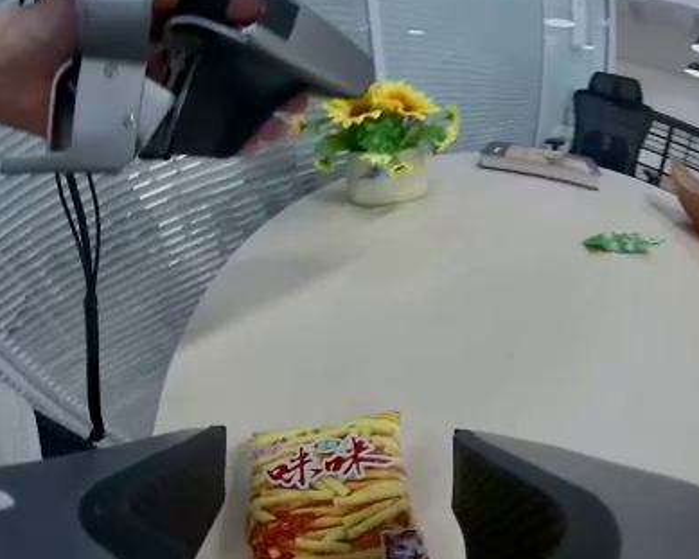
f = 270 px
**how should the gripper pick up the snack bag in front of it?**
close the jaws gently on its sides so the bag doesn't burst and the snacks inside don't get crushed.

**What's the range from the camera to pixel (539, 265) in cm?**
Approx. 24.3 cm

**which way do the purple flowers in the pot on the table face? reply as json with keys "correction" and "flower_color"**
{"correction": "the flowers in the pot are yellow, not purple", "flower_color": "yellow"}

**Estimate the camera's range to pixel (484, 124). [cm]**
Approx. 91.8 cm

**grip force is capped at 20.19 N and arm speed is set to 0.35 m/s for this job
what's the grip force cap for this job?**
20.19 N

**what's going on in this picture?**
a gripper is open around a snack bag on a pale curved table, with a pot of sunflowers, a small green packet and a book-like object further back, and a hand with another device at the upper left.

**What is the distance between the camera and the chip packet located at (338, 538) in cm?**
Approx. 7.5 cm

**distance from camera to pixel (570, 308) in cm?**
Approx. 19.3 cm

